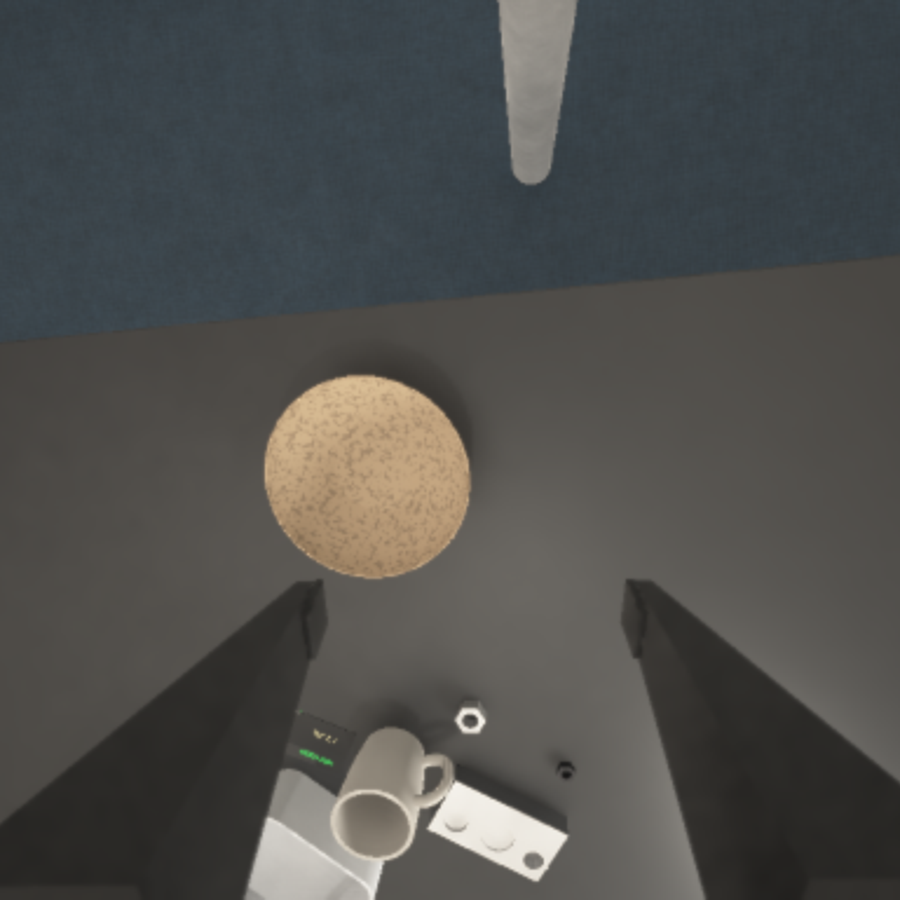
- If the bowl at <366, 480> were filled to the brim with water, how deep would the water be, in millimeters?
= 45
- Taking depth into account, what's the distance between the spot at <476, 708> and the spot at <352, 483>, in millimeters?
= 250
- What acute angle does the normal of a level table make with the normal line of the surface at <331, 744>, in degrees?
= 0
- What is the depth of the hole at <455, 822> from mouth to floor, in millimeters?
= 5
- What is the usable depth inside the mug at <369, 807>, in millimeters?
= 78
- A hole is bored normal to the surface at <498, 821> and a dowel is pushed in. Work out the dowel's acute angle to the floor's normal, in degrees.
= 6
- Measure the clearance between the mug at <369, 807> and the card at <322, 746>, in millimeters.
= 11
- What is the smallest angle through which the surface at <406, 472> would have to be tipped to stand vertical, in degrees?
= 90
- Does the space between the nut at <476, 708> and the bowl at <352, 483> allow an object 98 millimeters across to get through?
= yep
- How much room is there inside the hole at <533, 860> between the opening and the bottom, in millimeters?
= 11
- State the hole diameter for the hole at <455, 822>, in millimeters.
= 24
